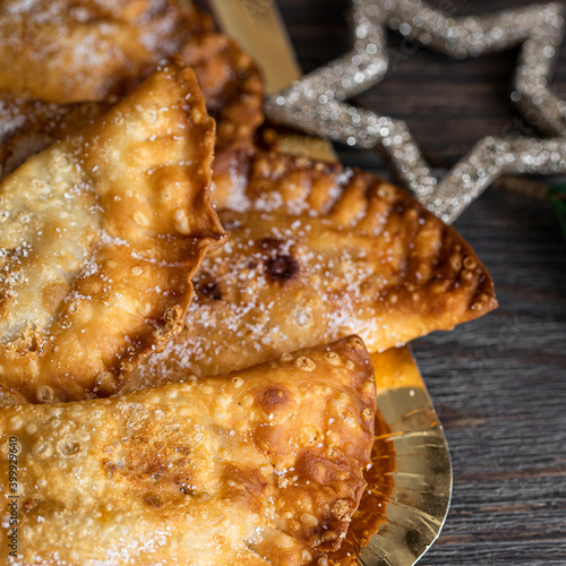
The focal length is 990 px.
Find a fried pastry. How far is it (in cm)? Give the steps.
Location: (320, 272)
Opposite edges: (130, 377), (460, 238)
Apparent span = sqrt((460 - 130)**2 + (377 - 238)**2) = 358 px
Real span ~ 8.0 cm
Distance from the camera = focal length * real span / apparent span = 990 * 8.0 / 358 = 22.1 cm
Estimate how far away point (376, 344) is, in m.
0.222
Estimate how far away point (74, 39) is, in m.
0.240
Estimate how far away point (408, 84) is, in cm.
28.1
